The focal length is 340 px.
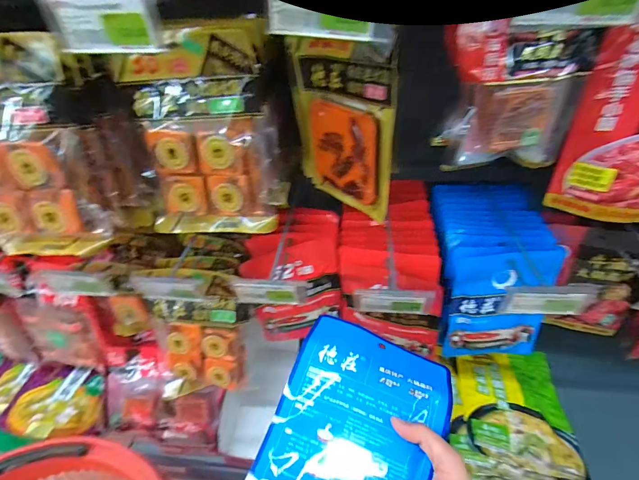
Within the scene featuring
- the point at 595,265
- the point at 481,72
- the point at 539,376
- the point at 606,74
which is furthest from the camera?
the point at 539,376

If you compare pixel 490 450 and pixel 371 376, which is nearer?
pixel 371 376

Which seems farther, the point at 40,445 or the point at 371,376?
the point at 40,445

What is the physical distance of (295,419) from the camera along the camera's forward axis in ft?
1.06

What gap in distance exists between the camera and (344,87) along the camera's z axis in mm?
400

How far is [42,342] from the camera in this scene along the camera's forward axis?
25.56 inches

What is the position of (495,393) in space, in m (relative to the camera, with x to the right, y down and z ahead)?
(0.338, 0.295, 0.658)

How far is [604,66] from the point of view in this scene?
38.2cm

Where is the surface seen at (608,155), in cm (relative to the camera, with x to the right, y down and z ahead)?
(35.3, -10.3, 41.8)

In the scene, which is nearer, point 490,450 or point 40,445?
point 40,445

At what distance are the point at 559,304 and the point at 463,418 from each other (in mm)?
306

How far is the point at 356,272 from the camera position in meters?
0.55

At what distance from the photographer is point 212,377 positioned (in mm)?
571

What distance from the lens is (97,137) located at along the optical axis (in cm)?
42.4

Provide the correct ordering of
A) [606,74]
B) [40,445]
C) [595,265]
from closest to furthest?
[606,74], [40,445], [595,265]

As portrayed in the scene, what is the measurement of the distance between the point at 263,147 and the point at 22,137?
10.07 inches

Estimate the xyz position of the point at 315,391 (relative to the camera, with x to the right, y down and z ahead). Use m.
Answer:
(-0.004, 0.149, 0.337)

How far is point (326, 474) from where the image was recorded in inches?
11.55

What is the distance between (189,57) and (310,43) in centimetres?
14.1

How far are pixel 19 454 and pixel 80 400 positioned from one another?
199mm

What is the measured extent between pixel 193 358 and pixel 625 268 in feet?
2.28

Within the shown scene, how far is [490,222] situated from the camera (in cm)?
55.5

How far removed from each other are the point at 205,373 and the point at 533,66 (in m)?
0.61
